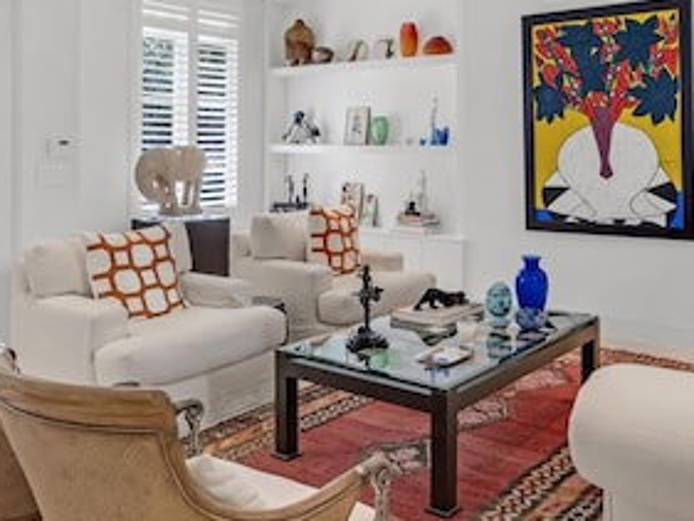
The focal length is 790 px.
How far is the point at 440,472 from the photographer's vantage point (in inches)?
110

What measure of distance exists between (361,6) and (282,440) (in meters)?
4.36

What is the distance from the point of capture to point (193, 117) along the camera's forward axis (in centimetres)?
640

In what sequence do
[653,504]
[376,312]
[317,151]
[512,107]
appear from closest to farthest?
[653,504]
[376,312]
[512,107]
[317,151]

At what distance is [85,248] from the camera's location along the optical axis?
12.8 feet

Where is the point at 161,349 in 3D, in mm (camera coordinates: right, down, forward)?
(-778, 364, 3434)

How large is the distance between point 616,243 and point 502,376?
2.54m

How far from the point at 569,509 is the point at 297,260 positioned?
267 cm

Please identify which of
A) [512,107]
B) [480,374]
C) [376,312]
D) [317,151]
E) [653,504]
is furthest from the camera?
[317,151]

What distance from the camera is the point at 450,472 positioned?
2798 millimetres

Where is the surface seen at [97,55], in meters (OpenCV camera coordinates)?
(-1.81, -1.51, 5.73)

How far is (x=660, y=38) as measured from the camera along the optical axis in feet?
15.9

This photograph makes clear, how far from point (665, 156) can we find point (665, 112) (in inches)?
11.1

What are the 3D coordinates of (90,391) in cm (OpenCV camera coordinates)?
(-44, 22, 142)

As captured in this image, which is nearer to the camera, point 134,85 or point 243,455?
point 243,455

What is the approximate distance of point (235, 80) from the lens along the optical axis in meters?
6.71

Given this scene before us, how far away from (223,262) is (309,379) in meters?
2.58

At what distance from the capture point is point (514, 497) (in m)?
2.94

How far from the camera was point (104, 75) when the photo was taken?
5.80 m

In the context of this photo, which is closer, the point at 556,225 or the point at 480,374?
the point at 480,374

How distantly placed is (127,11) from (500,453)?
4298 mm

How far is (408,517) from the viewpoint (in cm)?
280

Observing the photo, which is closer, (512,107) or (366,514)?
(366,514)
